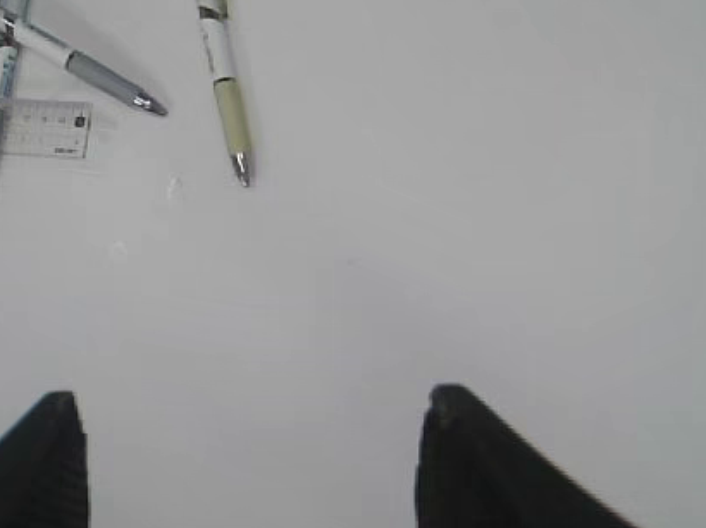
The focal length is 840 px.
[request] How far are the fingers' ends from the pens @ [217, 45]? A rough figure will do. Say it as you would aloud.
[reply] thirty-three centimetres
